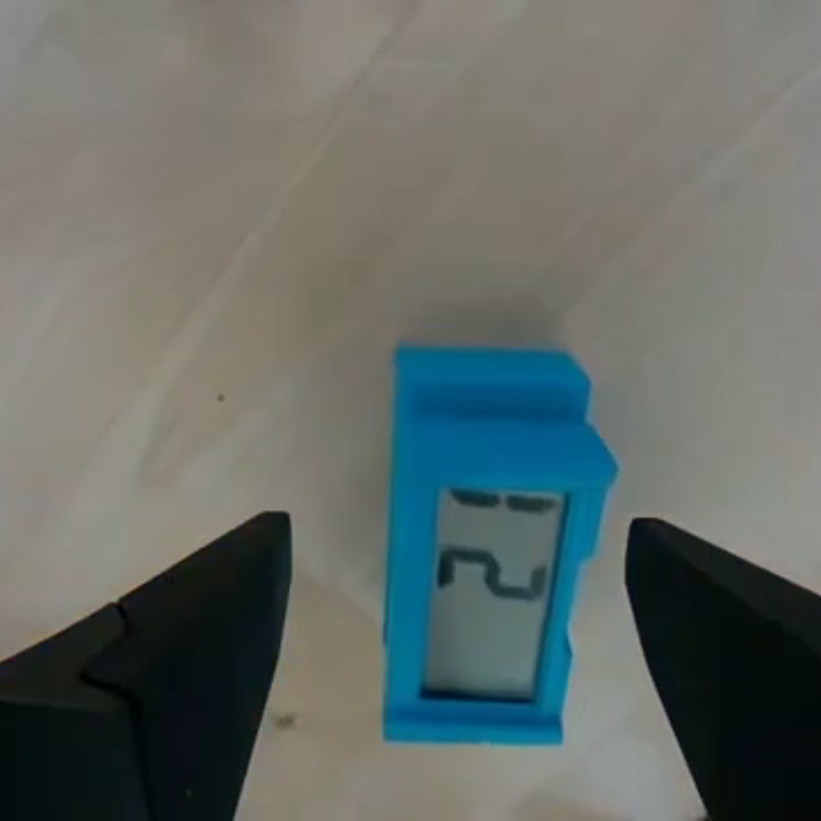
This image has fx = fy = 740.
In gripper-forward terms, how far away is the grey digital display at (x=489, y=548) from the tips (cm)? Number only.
1.5
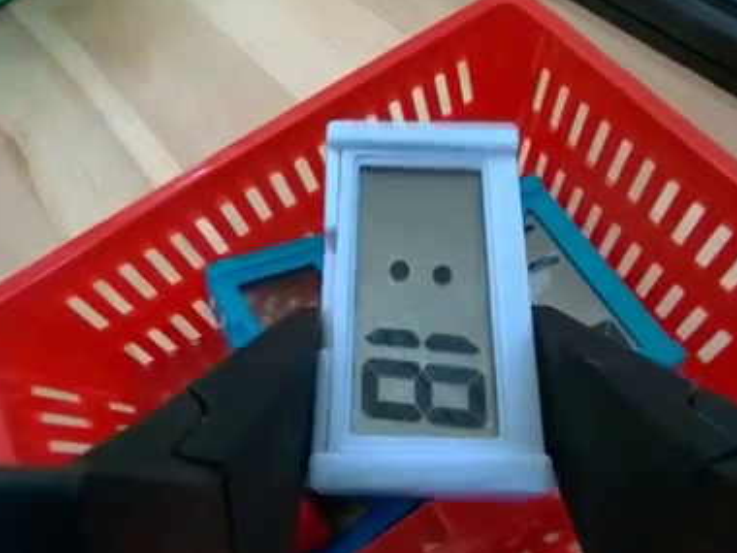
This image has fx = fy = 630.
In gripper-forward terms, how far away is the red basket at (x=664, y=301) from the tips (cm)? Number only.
4.4
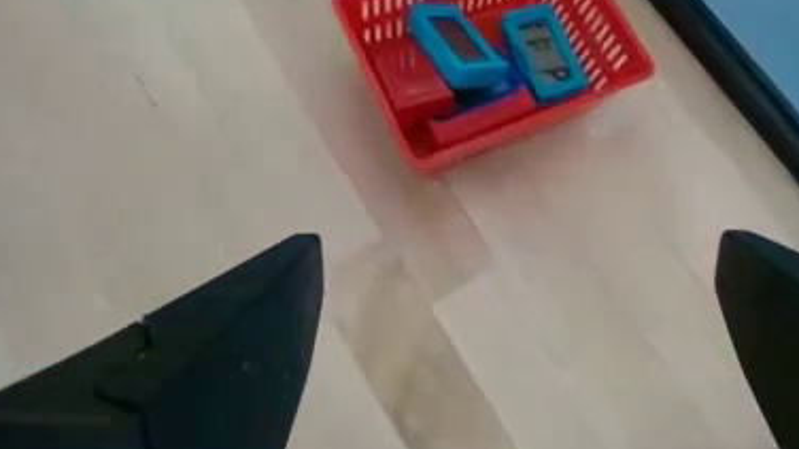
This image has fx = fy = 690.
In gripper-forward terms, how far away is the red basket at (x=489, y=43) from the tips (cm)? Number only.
33.6
